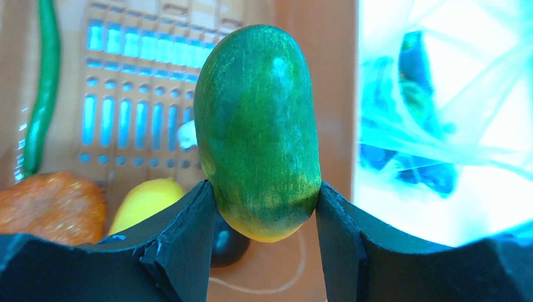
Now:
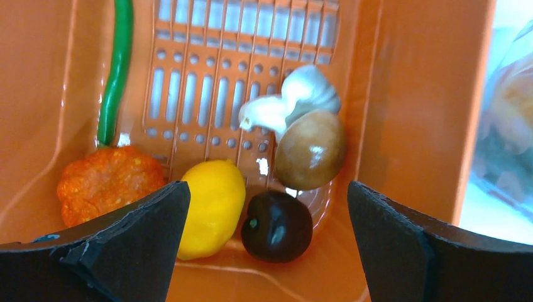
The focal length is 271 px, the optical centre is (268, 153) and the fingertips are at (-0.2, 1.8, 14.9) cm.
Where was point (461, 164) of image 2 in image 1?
[351, 160]
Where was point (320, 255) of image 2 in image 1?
[261, 254]
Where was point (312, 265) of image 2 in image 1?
[254, 264]
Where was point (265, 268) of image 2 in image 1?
[213, 273]
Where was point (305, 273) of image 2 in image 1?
[248, 270]
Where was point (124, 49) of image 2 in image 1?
[52, 77]
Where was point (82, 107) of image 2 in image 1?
[3, 136]
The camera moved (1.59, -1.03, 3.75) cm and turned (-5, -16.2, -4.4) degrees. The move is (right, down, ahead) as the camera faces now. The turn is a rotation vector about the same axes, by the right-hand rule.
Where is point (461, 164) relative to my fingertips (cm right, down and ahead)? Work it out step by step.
In image 1: (351, 160)
Lens distortion: small
Without the rotation = (351, 160) rotated by (5, 16.2, 4.4) degrees = (446, 146)
Shift in y = 146 - 164 = -18 px
Pixels from centre = 146 - 153 = -7 px
Depth = (focal length * move down - pixels from centre * move ahead) / shift = (271 * (-1.03) - (-7) * 3.75) / (-18) = (-279.13 - (-26.25)) / (-18) = -252.88 / (-18) = 14.0 cm
Right of the camera ~ 10.2 cm
Down from the camera ~ 0.6 cm
Offset = (right, down, depth) - fingertips = (10.2, 0.6, 14.0) - (-0.2, 1.8, 14.9) = (10.4, -1.2, -0.9) cm
Between the fingers? no
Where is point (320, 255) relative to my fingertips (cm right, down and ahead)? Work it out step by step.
In image 1: (261, 254)
Lens distortion: small
Without the rotation = (261, 254) rotated by (5, 16.2, 4.4) degrees = (331, 232)
Shift in y = 232 - 255 = -23 px
Pixels from centre = 232 - 153 = 79 px
Depth = (focal length * move down - pixels from centre * move ahead) / shift = (271 * (-1.03) - 79 * 3.75) / (-23) = (-279.13 - 296.25) / (-23) = -575.38 / (-23) = 25.0 cm
Right of the camera ~ 4.9 cm
Down from the camera ~ 9.6 cm
Offset = (right, down, depth) - fingertips = (4.9, 9.6, 25.0) - (-0.2, 1.8, 14.9) = (5.1, 7.8, 10.1) cm
Between the fingers? no
